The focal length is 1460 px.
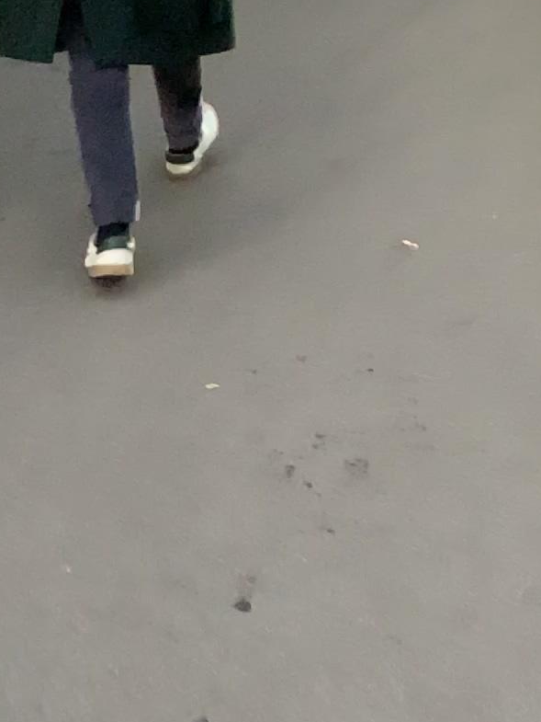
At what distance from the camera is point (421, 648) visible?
2189mm

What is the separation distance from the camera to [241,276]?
3519 millimetres

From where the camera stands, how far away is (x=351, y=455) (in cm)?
272

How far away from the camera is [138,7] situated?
3367 mm

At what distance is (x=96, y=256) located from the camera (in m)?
3.35

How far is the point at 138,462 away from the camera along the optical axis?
8.91 ft

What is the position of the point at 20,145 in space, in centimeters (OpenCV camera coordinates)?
(-75, -64, 444)

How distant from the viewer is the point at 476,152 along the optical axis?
14.3 feet

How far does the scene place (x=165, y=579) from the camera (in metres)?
2.37

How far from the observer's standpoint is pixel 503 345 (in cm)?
316
